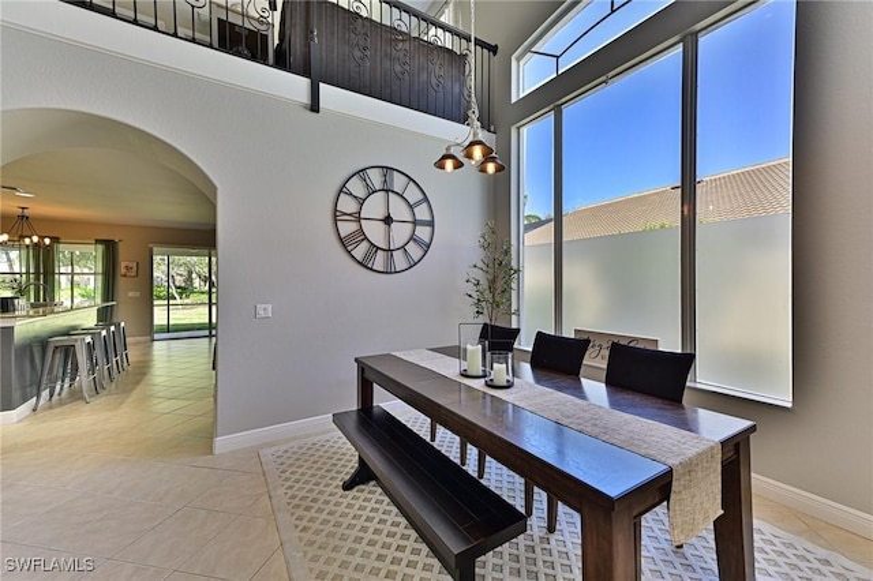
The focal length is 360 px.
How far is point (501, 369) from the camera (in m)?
2.028
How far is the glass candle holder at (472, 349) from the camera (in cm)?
222.5
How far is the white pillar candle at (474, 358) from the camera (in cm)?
221.7
